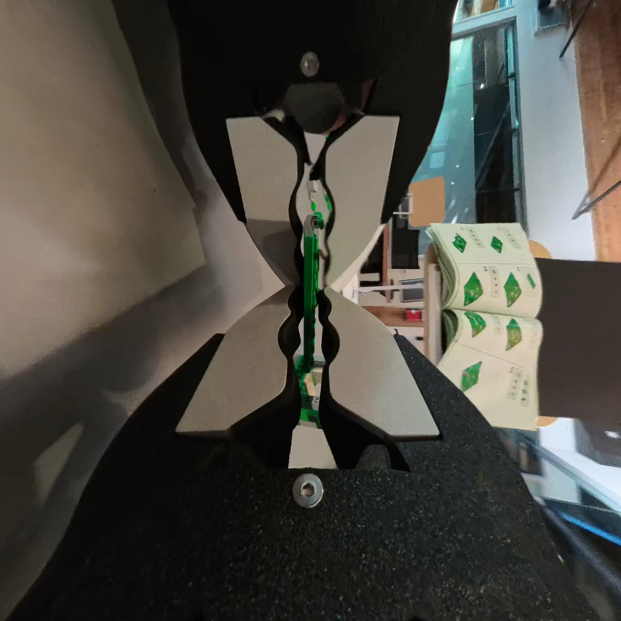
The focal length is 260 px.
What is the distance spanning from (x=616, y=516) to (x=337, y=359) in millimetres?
4015

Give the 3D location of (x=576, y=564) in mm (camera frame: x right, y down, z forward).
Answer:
(3185, 3034, 3115)

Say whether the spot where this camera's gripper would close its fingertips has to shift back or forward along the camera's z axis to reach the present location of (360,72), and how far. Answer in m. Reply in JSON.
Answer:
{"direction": "back", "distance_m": 0.059}

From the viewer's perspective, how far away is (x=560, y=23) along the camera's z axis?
11.970 feet

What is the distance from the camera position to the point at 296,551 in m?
0.042

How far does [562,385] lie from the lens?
451 millimetres

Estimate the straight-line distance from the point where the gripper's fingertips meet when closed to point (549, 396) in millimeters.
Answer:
536

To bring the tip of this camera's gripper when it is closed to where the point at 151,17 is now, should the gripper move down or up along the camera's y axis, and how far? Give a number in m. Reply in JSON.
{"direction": "up", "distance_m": 0.115}

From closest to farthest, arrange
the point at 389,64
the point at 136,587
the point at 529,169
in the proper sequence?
the point at 136,587 → the point at 389,64 → the point at 529,169

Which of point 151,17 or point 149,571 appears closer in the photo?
point 149,571

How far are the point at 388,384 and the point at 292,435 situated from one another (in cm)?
19.8

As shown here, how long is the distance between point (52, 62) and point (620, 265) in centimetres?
76.4

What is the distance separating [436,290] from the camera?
0.471m

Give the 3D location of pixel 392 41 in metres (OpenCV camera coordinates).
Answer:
(0.025, -0.082, 0.079)

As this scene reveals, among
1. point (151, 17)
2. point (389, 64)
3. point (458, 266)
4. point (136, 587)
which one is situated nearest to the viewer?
point (136, 587)

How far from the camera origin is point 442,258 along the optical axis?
46.6 cm

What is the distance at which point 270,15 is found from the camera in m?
0.078

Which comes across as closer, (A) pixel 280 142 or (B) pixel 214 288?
(A) pixel 280 142

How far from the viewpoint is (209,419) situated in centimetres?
6.6

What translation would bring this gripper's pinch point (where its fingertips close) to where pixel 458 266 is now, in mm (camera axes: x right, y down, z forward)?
(244, -62, 285)

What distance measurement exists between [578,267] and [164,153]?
66.8 centimetres

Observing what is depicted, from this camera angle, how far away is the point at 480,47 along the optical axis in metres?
4.126

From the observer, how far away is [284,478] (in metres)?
0.051

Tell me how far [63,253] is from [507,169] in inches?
200.09

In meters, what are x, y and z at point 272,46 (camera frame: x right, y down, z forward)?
(-0.012, -0.083, 0.082)

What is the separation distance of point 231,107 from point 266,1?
0.098 feet

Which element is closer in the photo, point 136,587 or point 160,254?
point 136,587
